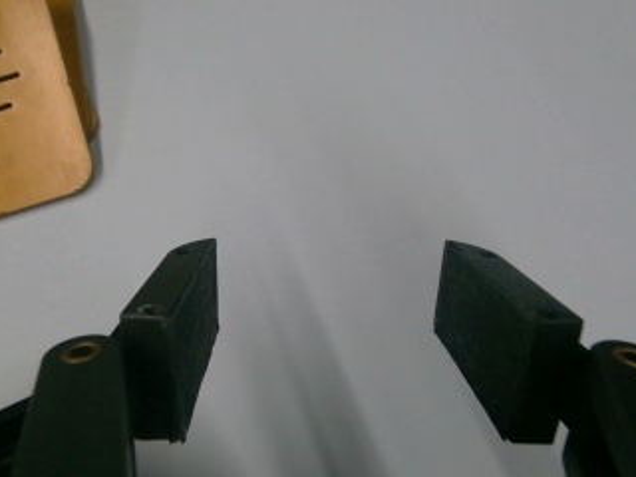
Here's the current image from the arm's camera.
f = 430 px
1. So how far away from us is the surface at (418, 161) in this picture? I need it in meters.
0.216 meters.
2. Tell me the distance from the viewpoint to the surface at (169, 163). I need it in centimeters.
Approximately 21.2 centimeters.
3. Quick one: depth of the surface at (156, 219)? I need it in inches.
Close to 7.8 inches.
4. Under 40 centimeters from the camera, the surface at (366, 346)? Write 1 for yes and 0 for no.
1
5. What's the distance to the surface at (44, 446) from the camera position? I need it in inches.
1.9 inches or so.
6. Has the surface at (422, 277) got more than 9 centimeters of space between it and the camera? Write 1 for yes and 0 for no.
1
